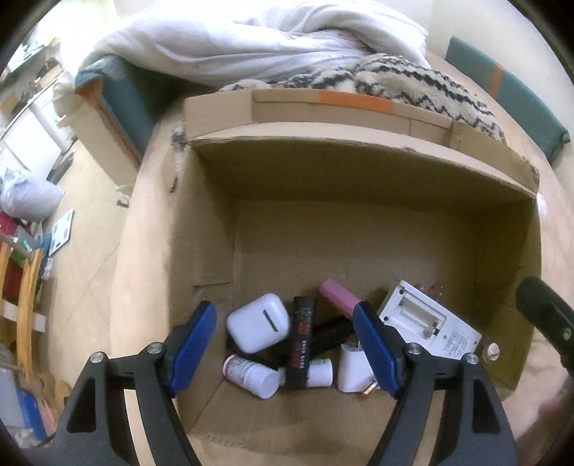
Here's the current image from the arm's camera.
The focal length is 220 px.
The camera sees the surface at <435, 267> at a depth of 19cm.
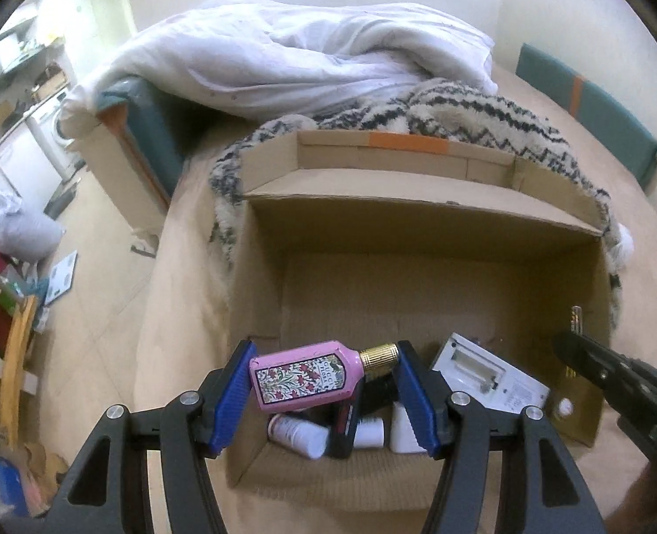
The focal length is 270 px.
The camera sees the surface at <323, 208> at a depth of 17cm.
